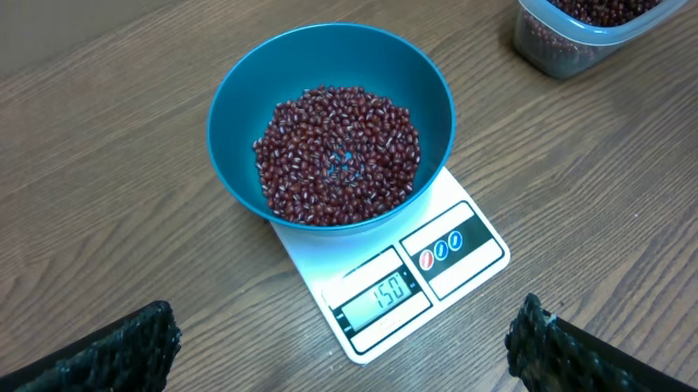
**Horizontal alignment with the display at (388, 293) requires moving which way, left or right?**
right

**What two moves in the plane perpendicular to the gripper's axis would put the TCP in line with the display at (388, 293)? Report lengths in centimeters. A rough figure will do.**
3 right; 11 down

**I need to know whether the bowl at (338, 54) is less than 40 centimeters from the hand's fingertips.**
Yes

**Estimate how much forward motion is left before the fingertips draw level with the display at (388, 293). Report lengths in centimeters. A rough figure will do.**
14

